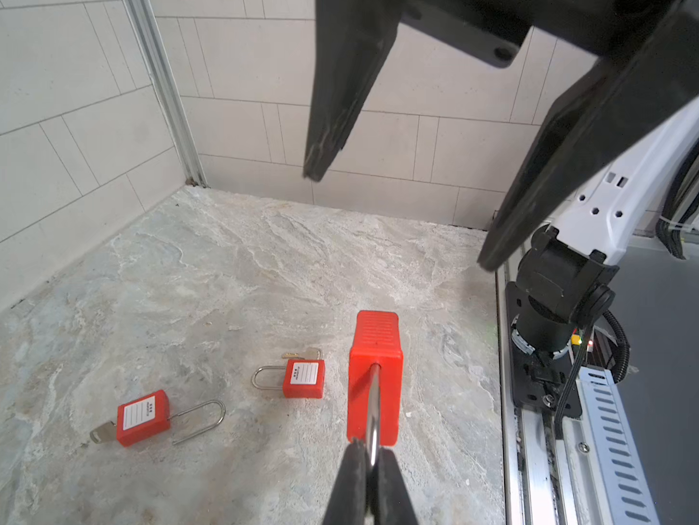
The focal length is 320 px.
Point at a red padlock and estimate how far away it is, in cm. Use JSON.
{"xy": [376, 342], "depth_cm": 13.0}
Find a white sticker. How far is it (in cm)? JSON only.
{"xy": [141, 410], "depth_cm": 35.6}
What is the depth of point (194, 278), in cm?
54.2
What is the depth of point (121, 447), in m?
0.348
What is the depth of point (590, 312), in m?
0.333
